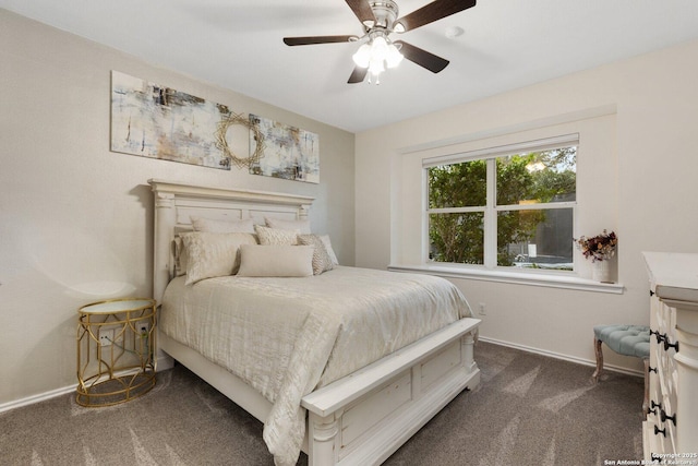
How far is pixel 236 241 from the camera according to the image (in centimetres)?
252

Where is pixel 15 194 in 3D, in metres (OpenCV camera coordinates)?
(-2.12, -0.24, 2.04)

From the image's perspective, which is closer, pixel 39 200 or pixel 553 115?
pixel 39 200

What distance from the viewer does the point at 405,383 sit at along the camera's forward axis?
177 cm

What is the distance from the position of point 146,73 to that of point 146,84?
9cm

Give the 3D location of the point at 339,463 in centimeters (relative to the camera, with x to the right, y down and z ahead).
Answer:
(-4, 100, 139)

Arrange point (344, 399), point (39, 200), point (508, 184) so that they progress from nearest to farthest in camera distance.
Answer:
point (344, 399) → point (39, 200) → point (508, 184)

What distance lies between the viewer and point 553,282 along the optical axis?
287 centimetres

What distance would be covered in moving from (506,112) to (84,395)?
13.5 feet

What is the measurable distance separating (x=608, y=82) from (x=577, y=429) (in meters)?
2.58

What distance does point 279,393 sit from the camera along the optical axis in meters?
1.39

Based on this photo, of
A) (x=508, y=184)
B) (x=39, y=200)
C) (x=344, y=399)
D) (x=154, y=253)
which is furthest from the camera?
(x=508, y=184)

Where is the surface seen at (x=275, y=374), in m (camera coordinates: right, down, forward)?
(-0.34, 0.66, 1.49)

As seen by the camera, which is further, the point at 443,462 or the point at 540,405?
the point at 540,405

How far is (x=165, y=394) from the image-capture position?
2182 millimetres

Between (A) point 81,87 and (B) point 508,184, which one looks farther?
(B) point 508,184

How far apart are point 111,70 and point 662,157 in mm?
4162

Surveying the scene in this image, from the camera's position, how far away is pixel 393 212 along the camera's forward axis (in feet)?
13.5

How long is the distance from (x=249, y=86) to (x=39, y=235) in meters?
2.00

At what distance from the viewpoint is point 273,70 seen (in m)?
2.73

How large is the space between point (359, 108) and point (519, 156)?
1.80 meters

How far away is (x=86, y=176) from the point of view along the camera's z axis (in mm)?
2299

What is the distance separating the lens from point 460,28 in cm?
216
